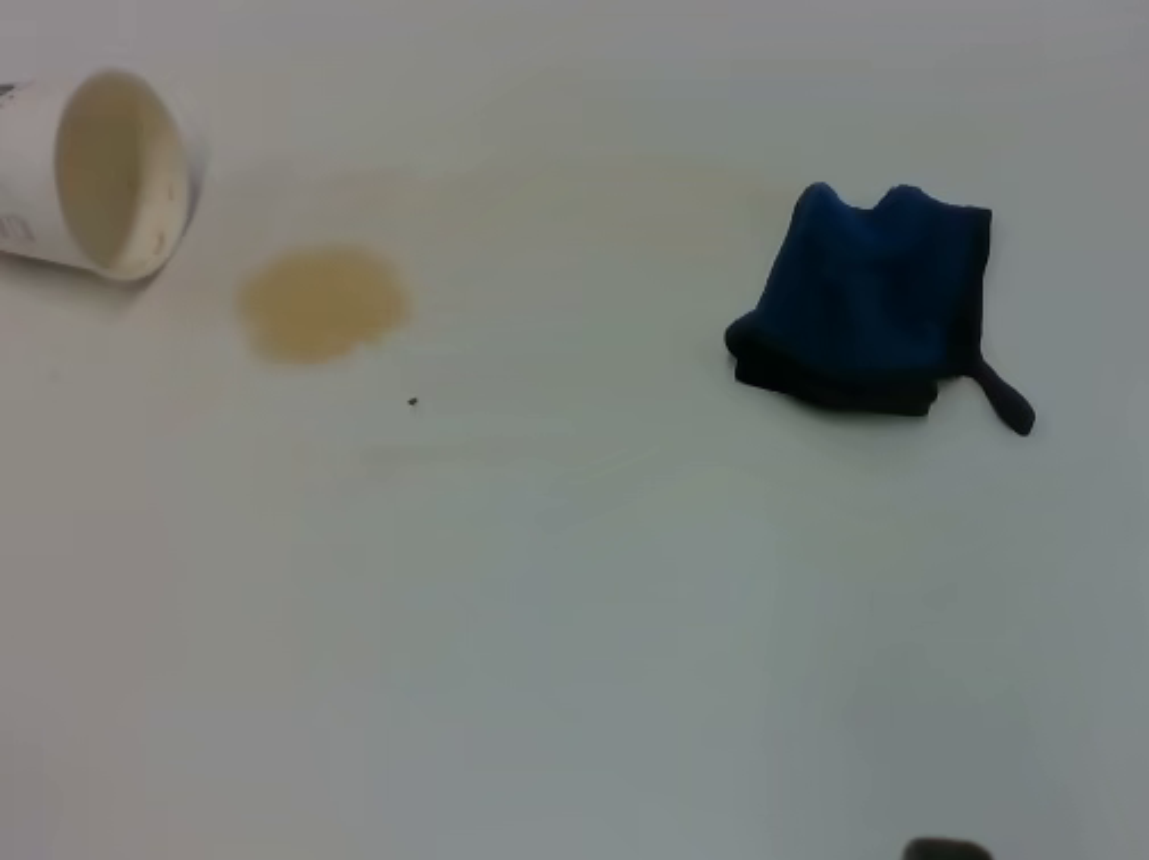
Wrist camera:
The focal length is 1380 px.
width of the stain: 7 cm
depth at the cup: 62 cm
camera-to-rag distance: 61 cm
